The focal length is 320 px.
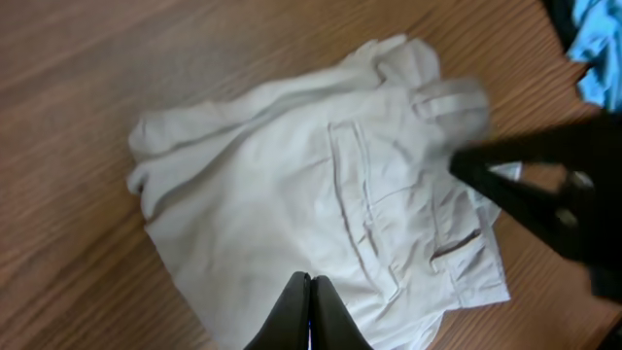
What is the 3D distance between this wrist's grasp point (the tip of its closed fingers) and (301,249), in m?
0.136

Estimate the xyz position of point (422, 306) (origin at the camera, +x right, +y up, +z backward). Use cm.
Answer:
(8.9, -10.6, -25.5)

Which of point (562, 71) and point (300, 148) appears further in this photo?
point (562, 71)

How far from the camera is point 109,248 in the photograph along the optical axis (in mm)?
218

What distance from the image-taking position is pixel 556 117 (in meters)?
0.367

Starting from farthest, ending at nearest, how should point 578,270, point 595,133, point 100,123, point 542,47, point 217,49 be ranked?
1. point 578,270
2. point 542,47
3. point 217,49
4. point 100,123
5. point 595,133

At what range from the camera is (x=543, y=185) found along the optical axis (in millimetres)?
350

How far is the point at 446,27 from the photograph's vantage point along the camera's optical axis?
1.002 feet

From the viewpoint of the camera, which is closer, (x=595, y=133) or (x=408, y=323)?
(x=595, y=133)

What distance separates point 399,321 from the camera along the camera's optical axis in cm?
25.1

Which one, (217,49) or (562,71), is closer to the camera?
(217,49)

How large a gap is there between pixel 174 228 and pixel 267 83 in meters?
0.127

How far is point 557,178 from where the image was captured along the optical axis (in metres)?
0.356

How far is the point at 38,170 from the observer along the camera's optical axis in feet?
0.663

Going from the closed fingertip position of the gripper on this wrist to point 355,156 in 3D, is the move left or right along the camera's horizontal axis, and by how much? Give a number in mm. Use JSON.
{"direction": "right", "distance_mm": 34}

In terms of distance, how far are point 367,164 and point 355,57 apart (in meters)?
0.097

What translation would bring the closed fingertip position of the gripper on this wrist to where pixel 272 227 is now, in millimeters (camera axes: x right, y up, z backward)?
(-28, -3, -130)

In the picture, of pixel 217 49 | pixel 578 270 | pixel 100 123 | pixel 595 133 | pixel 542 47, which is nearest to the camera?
pixel 595 133

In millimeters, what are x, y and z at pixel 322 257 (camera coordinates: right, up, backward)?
(7, -60, -233)

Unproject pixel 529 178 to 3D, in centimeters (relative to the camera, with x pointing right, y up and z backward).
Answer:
(23.9, -0.2, -34.5)

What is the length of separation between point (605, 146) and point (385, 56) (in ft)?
0.589

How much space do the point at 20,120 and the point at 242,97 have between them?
0.140 metres

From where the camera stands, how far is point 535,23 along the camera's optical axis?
1.135 feet

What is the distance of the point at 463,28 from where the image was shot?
12.30 inches

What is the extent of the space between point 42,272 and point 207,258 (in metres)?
0.107

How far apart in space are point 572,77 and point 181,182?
447 mm

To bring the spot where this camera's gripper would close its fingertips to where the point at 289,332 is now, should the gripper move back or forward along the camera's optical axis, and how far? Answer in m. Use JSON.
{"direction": "back", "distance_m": 0.035}
